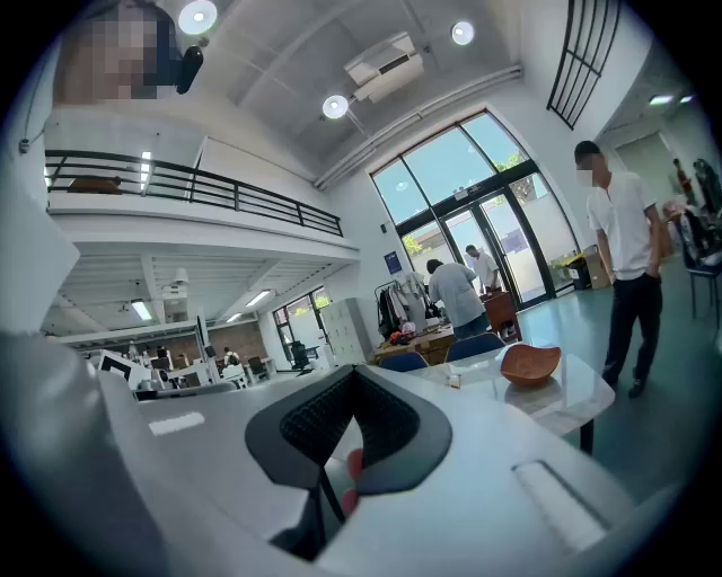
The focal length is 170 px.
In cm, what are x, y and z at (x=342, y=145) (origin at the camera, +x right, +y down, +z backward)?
(-42.8, -378.9, -394.8)

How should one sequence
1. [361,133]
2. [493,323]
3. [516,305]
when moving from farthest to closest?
[361,133]
[516,305]
[493,323]

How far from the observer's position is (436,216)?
337.2 cm

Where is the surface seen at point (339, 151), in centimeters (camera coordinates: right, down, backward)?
(-52.2, -363.8, -401.0)

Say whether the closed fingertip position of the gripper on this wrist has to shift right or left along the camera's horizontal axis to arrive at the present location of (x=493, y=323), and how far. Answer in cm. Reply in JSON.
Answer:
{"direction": "right", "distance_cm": 173.0}

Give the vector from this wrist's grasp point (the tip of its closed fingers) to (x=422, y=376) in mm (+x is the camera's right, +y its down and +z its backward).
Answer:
(368, 472, -745)

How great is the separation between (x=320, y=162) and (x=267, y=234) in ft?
11.68

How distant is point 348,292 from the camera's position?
4.35 metres

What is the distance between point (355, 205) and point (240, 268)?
9.946ft

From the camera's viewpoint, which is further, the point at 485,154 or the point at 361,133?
the point at 361,133

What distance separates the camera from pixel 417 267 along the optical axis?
3.71 meters

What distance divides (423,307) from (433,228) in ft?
5.74

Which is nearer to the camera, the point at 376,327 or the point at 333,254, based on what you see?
the point at 333,254

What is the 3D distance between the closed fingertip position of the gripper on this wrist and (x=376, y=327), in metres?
4.00

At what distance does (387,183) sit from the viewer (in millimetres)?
3953

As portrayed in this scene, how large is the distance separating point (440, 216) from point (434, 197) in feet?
1.58

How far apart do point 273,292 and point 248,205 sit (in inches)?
86.65

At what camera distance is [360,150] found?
137.06 inches

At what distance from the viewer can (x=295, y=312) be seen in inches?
228.05

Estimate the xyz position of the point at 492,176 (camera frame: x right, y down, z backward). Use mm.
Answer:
(2797, -2229, -2656)

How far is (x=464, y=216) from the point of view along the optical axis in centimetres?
311.8

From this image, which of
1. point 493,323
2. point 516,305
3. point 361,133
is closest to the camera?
point 493,323

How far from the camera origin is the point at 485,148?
8.677 ft

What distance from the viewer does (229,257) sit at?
238.9 cm

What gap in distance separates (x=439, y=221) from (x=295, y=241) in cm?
294.1

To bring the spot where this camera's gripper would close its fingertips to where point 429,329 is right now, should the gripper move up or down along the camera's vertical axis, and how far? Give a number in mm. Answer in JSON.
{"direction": "down", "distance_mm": 718}

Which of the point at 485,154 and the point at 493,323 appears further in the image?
the point at 485,154
